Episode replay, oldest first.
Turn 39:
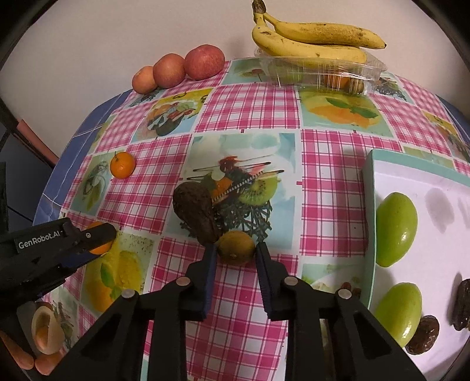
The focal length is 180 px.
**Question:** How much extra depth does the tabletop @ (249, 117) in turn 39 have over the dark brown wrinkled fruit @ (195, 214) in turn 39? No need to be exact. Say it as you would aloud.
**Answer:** six centimetres

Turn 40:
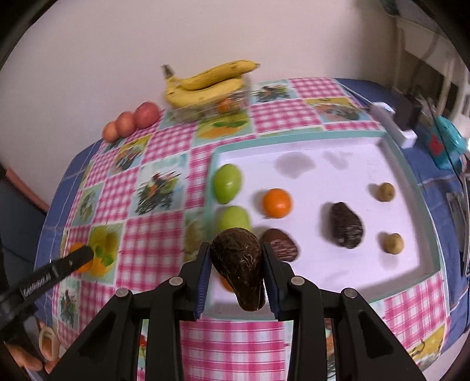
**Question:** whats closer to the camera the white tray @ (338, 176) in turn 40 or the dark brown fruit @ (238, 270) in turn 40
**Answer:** the dark brown fruit

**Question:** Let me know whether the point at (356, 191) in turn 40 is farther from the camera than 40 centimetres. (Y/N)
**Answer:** N

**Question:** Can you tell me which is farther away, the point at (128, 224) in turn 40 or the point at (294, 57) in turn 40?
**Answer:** the point at (294, 57) in turn 40

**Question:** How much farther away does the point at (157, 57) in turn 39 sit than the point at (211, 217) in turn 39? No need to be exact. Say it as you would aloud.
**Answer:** eighteen centimetres

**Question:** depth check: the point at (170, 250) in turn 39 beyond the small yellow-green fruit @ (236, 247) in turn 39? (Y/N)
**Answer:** Y

